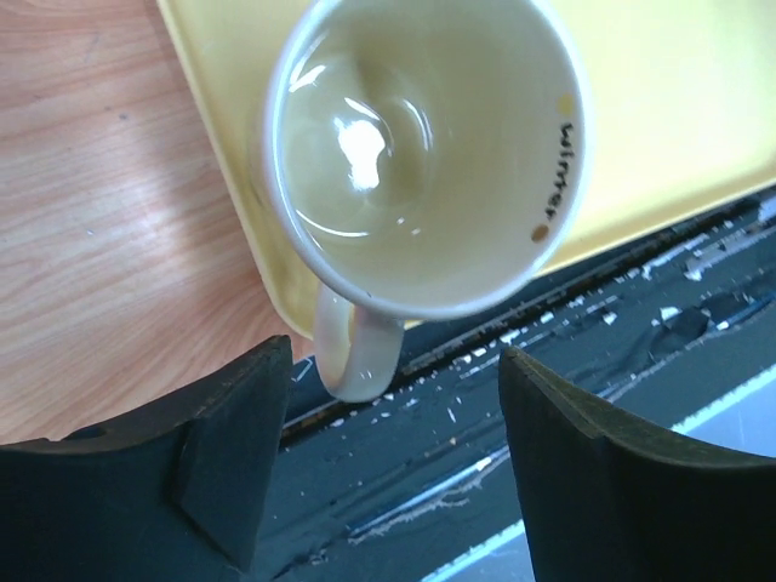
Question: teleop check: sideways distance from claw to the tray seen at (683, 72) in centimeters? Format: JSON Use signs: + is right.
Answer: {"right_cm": 14.0}

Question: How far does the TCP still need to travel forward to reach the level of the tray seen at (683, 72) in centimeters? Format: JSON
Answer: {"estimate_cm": 15.5}

